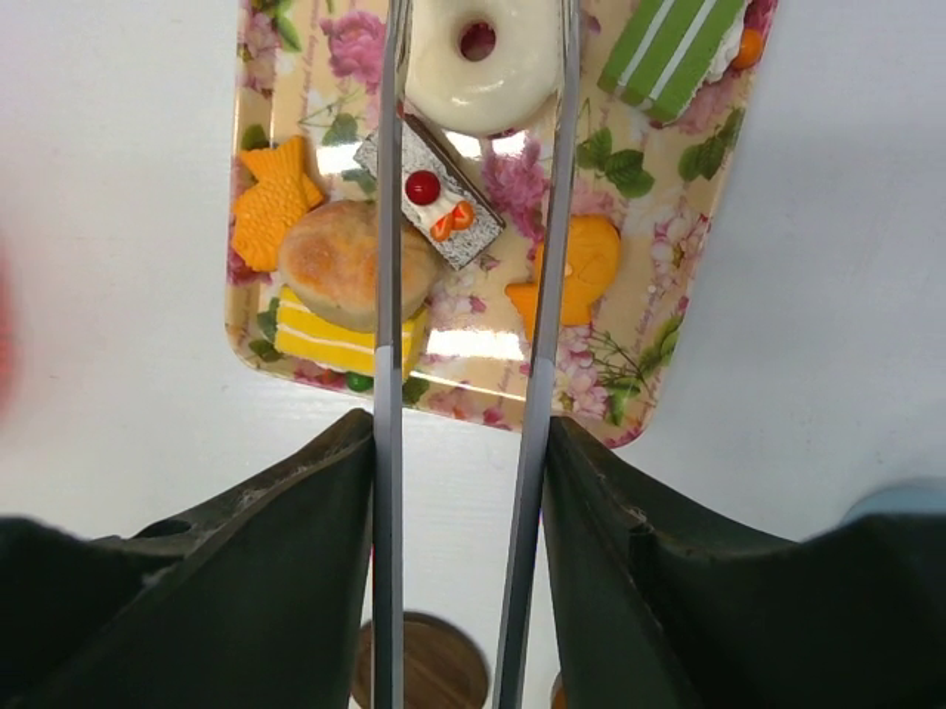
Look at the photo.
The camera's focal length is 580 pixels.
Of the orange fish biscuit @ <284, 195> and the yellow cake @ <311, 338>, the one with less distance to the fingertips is the yellow cake.
